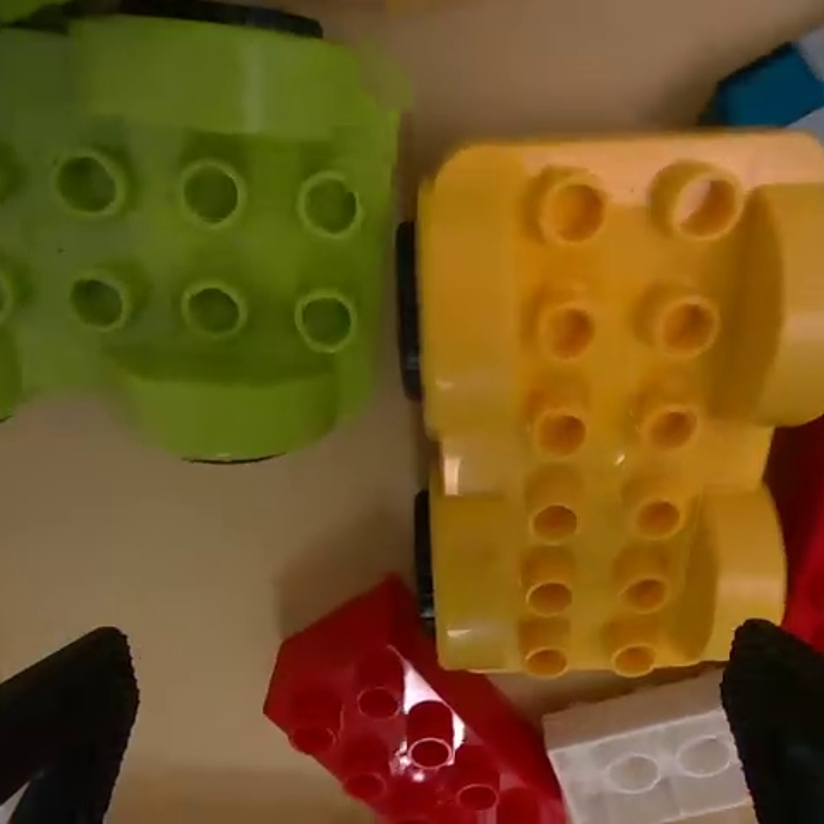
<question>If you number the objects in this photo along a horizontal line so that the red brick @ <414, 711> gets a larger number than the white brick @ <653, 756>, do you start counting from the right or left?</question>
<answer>right</answer>
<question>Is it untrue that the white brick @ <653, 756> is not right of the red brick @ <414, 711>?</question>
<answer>yes</answer>
